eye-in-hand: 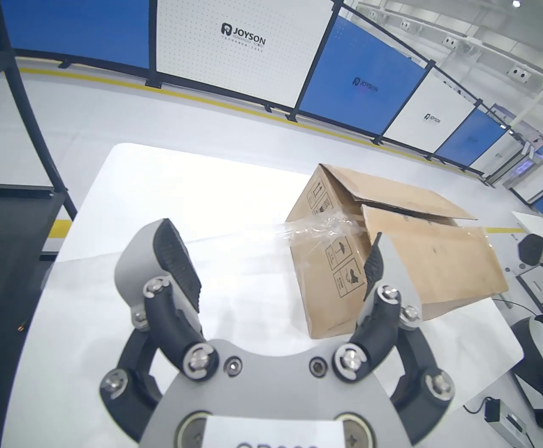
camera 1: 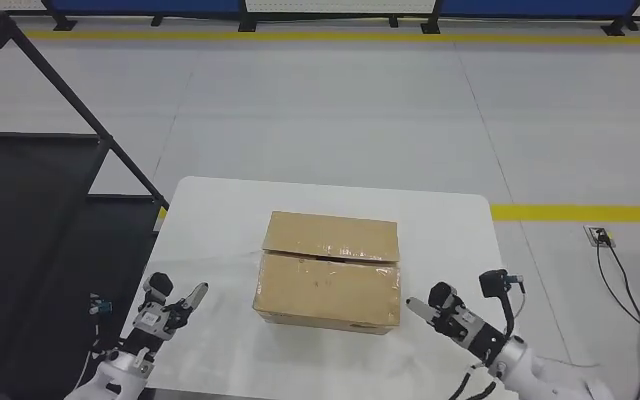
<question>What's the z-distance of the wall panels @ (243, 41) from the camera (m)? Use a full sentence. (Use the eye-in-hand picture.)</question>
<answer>From the look of it, the wall panels @ (243, 41) are 1.74 meters from the camera.</answer>
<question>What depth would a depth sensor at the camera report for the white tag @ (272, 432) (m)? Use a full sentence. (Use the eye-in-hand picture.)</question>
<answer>The estimated depth of the white tag @ (272, 432) from the camera is 0.05 meters.</answer>
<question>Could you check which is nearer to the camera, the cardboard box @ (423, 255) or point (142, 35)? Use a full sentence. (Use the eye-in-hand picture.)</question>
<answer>The nearer to the camera, of the cardboard box @ (423, 255) and point (142, 35), is the cardboard box @ (423, 255).</answer>
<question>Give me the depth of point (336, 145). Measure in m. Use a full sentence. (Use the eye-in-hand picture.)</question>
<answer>The photo places point (336, 145) at a depth of 2.38 meters.</answer>
